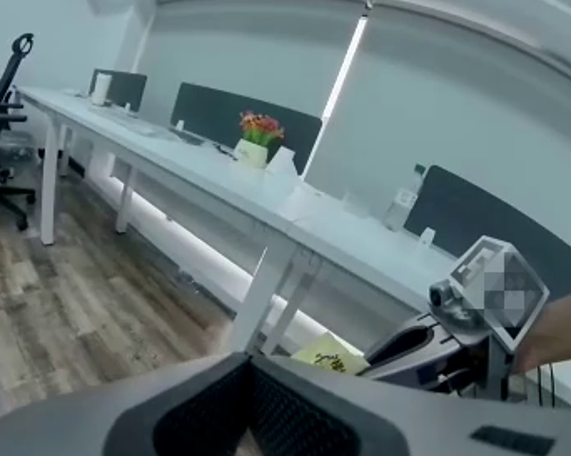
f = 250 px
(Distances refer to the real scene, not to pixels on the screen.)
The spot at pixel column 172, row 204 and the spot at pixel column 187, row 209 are 0.161 m apart.
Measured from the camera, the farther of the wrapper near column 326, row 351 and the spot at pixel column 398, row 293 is the spot at pixel column 398, row 293.
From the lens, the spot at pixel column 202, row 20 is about 1.422 m away.
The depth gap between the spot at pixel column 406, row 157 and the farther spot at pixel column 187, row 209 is 0.565 m.
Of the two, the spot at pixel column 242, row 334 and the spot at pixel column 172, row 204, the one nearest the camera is the spot at pixel column 242, row 334.
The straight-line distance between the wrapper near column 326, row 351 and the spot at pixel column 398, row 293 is 0.164 m.
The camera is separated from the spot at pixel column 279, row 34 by 1.232 m.
